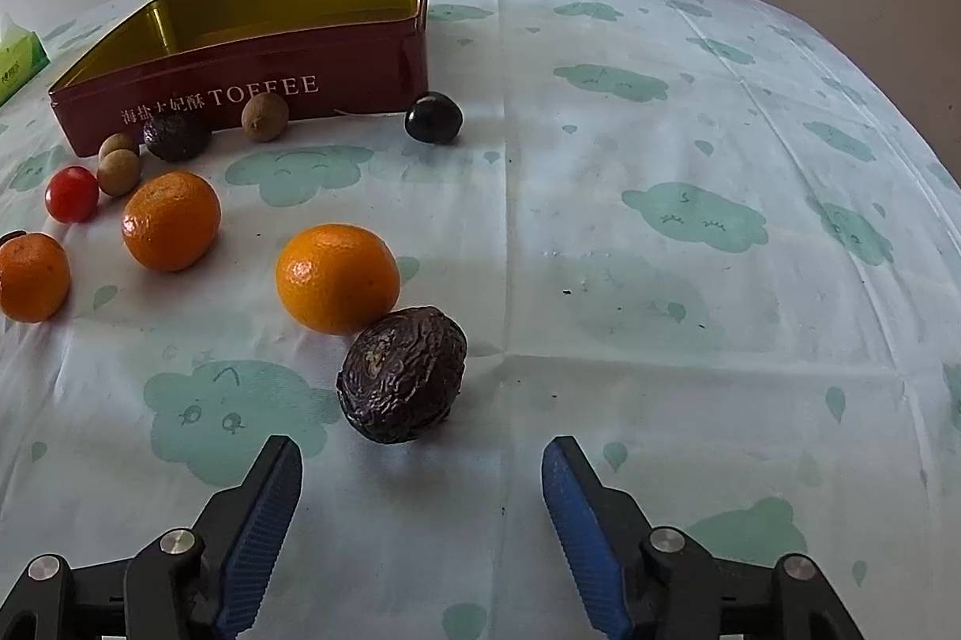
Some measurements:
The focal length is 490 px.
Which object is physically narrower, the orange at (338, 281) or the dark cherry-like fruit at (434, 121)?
The dark cherry-like fruit
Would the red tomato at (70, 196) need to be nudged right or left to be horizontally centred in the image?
Right
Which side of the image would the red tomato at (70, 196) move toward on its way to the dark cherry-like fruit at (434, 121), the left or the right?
Right
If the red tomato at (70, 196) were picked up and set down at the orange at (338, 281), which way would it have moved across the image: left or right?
Right
